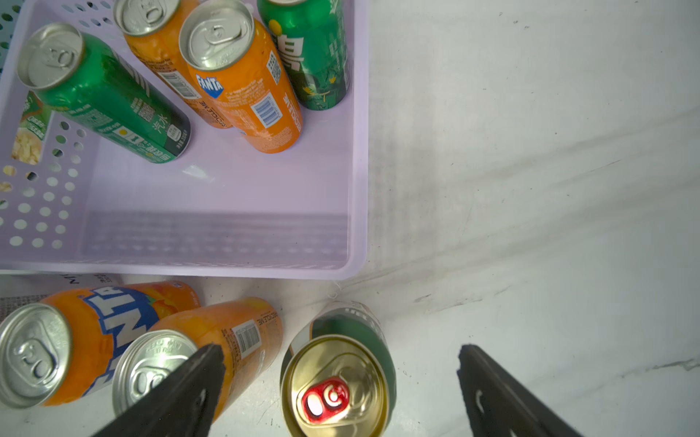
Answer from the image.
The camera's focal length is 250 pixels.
gripper approach offset of the green-and-gold can at 337,386	12 mm
the green-and-gold can at 337,386 horizontal offset from tool tip	Left 2 mm
